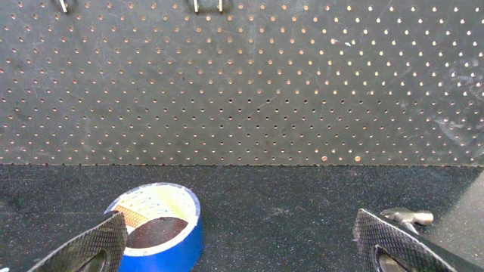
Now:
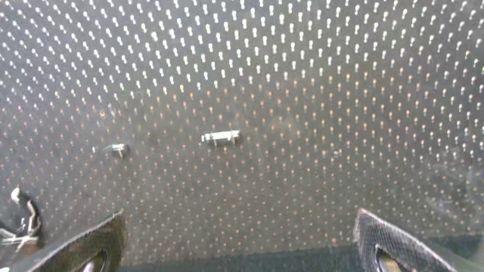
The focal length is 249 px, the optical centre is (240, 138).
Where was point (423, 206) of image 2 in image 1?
[432, 128]
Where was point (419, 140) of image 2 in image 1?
[451, 41]
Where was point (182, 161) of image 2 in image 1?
[150, 29]
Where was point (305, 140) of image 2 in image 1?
[313, 20]
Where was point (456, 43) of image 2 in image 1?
out of view
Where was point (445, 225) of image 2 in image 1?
[449, 153]
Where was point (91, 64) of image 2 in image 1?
out of view
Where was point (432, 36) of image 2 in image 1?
out of view
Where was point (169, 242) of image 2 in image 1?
[127, 141]
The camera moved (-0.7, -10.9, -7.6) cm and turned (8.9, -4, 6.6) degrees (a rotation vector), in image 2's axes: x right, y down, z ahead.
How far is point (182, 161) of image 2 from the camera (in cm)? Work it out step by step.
Match in image 1: (150, 29)
Lens distortion: small
Without the rotation = (150, 29) rotated by (-8.9, 4, -6.6) degrees = (164, 83)
Disparity in y = 83 - 161 = -78 px
Pixels from centre = 83 - 138 = -55 px
Depth = (focal length · move down - pixels from centre · move ahead) / disparity = (249 · (-10.9) - (-55) · (-7.6)) / (-78) = (-2714.1 - 418) / (-78) = -3132.1 / (-78) = 40.2 cm
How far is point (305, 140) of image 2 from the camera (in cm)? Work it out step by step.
Match in image 1: (313, 20)
Lens distortion: small
Without the rotation = (313, 20) rotated by (-8.9, 4, -6.6) degrees = (316, 54)
Disparity in y = 54 - 140 = -86 px
Pixels from centre = 54 - 138 = -84 px
Depth = (focal length · move down - pixels from centre · move ahead) / disparity = (249 · (-10.9) - (-84) · (-7.6)) / (-86) = (-2714.1 - 638.4) / (-86) = -3352.5 / (-86) = 39.0 cm
